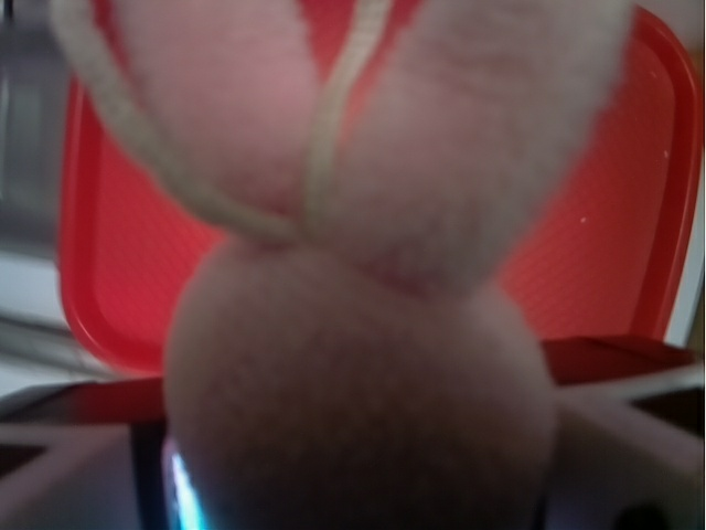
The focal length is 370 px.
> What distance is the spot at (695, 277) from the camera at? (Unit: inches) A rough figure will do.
9 in.
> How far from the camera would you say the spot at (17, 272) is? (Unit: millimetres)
251 mm, roughly.
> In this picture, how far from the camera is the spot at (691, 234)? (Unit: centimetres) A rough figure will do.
It's roughly 21 cm from the lens.
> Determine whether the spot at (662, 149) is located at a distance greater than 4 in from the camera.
yes
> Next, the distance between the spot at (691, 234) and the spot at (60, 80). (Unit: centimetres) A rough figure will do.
About 43 cm.
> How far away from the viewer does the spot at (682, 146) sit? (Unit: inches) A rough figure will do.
8 in from the camera.
